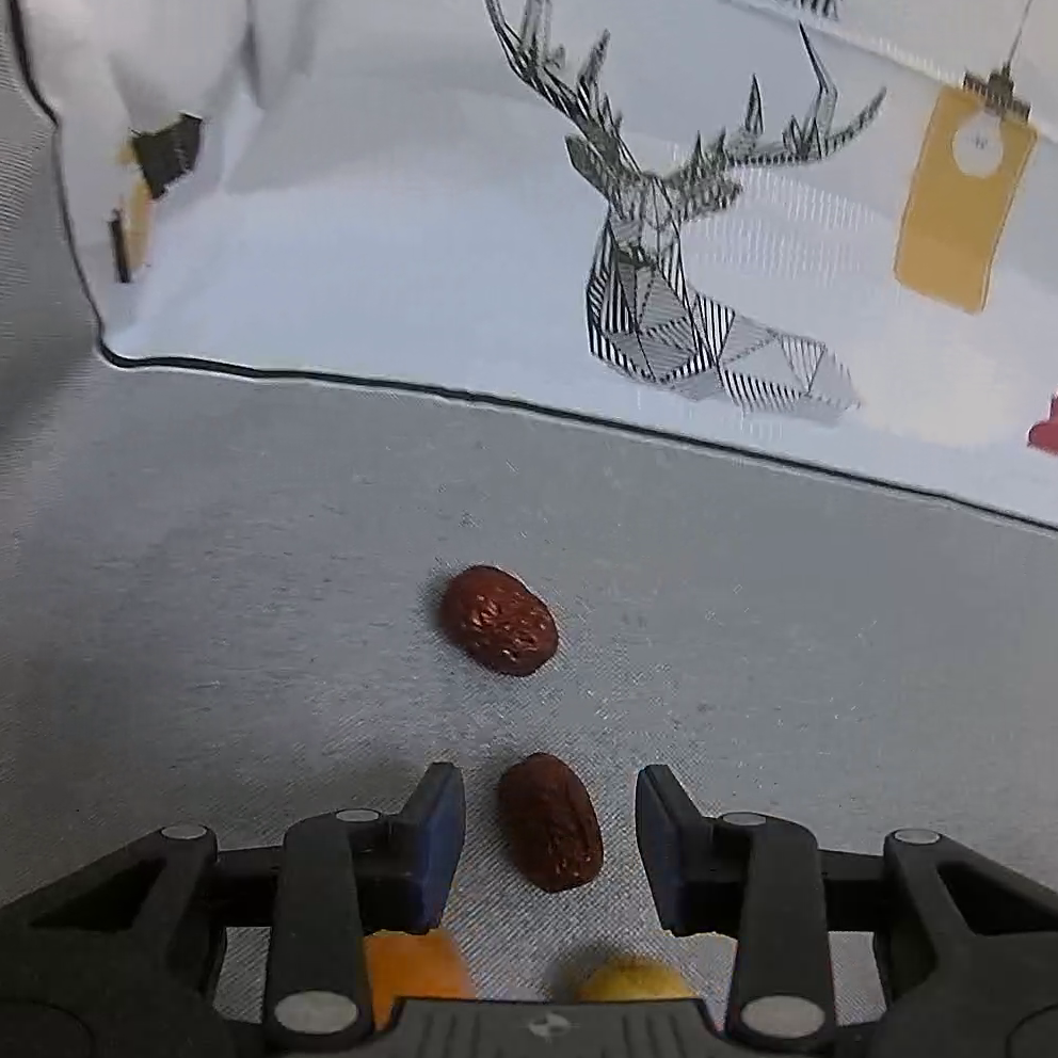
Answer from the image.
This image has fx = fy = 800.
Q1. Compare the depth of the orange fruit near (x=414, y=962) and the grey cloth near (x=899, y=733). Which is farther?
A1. The grey cloth.

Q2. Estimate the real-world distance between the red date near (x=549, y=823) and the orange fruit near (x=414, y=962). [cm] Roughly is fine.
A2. 5 cm.

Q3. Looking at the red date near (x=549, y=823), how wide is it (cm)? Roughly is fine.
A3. 2 cm.

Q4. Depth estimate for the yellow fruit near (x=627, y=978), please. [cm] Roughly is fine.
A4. 16 cm.

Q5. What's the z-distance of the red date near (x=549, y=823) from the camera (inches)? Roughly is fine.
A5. 7 in.

